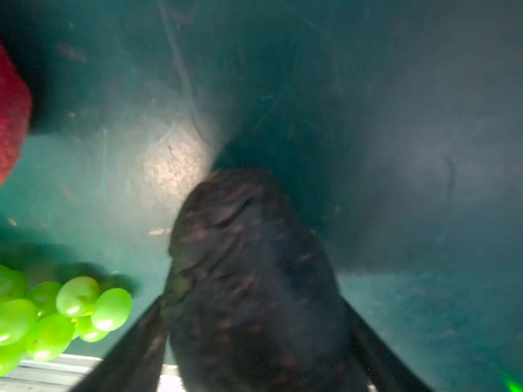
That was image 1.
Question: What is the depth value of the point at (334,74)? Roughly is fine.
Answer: 7 centimeters.

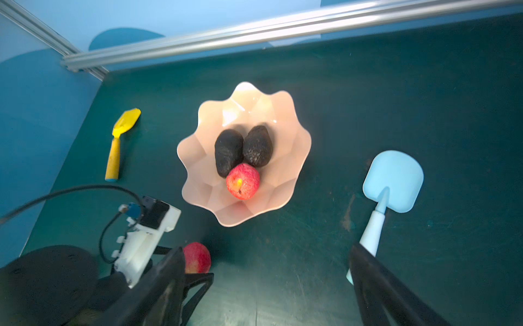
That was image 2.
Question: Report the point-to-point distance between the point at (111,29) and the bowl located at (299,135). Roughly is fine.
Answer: 59 centimeters.

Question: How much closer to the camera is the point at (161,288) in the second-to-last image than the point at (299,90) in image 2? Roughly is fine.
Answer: 29 centimeters.

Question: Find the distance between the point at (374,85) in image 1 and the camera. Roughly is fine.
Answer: 7 centimeters.

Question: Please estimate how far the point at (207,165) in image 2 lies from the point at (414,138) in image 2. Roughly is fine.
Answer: 39 centimeters.

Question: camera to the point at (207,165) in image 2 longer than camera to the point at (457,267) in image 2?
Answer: Yes.

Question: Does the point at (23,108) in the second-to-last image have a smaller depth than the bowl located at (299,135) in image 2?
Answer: Yes.

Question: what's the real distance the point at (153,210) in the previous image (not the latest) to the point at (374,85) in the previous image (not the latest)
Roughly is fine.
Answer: 10 centimeters.

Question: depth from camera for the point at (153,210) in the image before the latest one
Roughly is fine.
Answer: 10 centimeters.

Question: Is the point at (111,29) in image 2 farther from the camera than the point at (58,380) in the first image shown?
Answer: Yes.

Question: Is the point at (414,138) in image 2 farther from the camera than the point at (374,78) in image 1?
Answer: Yes.

